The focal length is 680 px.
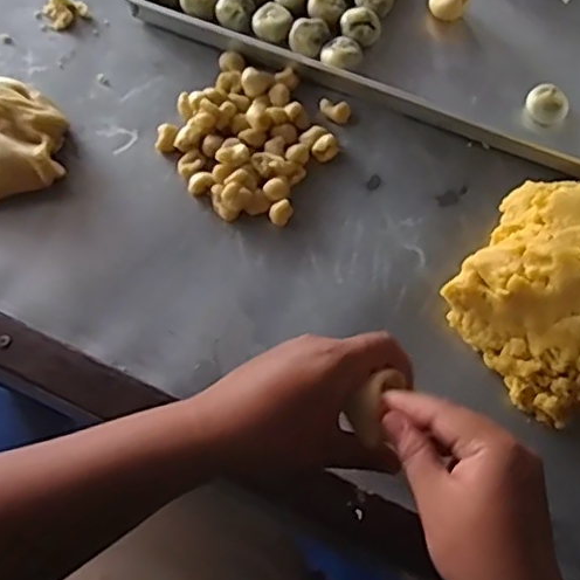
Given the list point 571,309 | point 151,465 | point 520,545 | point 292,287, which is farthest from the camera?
point 292,287

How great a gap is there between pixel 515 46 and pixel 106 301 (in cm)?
45.8

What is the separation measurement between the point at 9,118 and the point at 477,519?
1.687ft

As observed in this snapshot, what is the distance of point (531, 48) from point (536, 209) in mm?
235

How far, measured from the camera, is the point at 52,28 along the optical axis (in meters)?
0.716

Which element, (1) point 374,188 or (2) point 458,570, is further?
(1) point 374,188

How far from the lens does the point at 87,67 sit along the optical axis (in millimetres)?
695

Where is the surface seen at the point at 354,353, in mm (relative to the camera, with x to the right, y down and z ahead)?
(42, 40, 425)

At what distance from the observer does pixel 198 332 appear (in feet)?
1.845

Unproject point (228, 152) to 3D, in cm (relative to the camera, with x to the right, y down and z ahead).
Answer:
(-5.2, -12.2, 61.4)

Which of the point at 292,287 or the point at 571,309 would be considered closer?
the point at 571,309

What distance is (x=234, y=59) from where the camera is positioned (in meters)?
0.667

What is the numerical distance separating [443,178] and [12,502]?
1.377 ft

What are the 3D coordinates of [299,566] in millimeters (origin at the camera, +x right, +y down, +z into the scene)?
(13, 269, 679)

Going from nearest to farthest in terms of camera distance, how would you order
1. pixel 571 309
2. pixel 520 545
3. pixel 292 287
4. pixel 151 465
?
1. pixel 520 545
2. pixel 151 465
3. pixel 571 309
4. pixel 292 287

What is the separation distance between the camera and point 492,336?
51.6cm

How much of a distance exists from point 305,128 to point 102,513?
37.8 cm

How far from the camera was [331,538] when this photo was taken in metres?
1.028

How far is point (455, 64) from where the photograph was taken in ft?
2.128

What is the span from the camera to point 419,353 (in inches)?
21.91

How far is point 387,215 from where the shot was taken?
1.971 feet

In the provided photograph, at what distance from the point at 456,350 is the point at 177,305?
23.1 cm

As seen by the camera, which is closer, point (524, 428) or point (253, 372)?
point (253, 372)
